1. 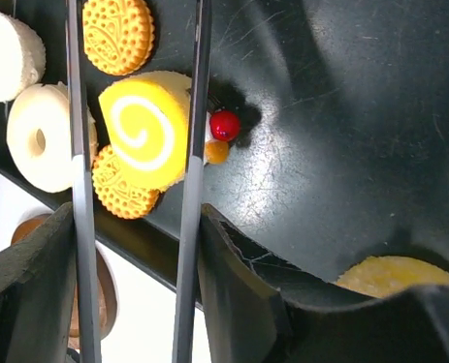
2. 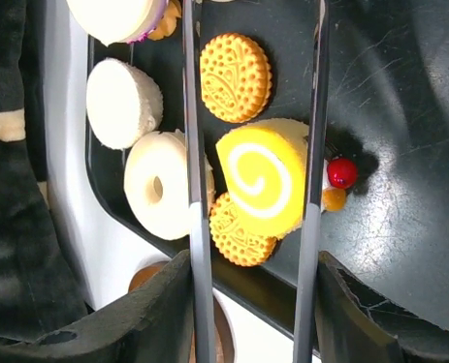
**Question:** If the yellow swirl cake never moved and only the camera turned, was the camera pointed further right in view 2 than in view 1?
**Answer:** no

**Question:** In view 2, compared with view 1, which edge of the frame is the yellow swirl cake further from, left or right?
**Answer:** left

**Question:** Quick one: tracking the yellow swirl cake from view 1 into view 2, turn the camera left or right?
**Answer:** right

